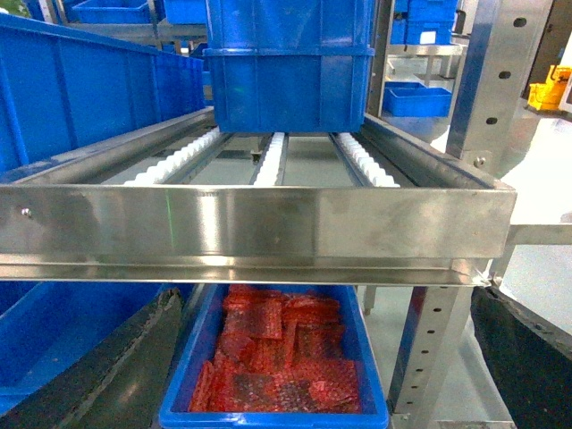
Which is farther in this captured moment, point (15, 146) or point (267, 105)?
point (267, 105)

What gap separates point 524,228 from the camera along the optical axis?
518mm

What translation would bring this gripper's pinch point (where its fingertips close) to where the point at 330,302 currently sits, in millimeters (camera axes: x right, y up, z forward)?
(89, -186, 829)

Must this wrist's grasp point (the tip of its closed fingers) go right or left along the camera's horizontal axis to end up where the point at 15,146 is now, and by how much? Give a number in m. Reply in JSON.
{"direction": "left", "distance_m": 0.319}

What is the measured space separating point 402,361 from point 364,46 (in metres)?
0.61

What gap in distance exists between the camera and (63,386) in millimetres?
65

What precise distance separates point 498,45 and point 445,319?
40.6 centimetres

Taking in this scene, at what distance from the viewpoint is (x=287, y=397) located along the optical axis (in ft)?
2.23

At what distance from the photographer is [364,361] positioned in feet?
2.19

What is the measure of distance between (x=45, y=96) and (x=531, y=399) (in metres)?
0.56

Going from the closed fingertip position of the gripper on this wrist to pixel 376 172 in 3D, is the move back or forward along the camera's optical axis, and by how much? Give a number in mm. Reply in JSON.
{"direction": "forward", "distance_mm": 342}

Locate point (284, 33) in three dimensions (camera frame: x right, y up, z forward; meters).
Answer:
(-0.015, 0.369, 0.697)

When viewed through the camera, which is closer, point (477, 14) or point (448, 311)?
point (477, 14)

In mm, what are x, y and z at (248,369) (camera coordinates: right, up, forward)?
(-90, -306, 742)

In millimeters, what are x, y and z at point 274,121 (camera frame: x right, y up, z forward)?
(-38, 220, 780)

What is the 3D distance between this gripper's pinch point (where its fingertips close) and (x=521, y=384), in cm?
5.0

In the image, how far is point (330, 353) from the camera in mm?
845

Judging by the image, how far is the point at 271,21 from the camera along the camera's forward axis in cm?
68.8

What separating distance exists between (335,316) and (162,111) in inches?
25.67

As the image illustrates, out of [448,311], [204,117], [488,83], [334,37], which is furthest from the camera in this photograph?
[204,117]

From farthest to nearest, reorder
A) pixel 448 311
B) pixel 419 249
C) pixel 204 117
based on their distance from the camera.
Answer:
1. pixel 204 117
2. pixel 448 311
3. pixel 419 249

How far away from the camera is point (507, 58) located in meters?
0.37

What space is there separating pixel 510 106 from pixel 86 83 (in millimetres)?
577

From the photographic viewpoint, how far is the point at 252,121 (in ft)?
2.56

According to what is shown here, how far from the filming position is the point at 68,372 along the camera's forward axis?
0.07m

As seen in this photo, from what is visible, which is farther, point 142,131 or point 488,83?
point 142,131

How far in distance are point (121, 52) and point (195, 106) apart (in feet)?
1.33
